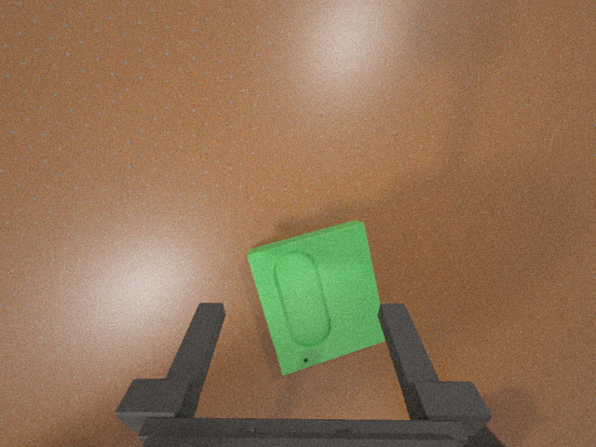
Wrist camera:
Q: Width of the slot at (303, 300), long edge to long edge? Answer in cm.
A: approximately 3.8 centimetres
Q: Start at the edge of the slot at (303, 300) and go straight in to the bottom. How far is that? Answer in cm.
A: approximately 0.4 centimetres
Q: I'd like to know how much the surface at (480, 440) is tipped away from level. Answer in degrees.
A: approximately 90°
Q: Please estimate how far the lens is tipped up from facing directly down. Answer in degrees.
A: approximately 12°
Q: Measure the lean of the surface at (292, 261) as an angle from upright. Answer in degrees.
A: approximately 90°
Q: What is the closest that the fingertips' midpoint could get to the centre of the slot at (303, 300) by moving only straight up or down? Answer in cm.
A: approximately 3.0 centimetres
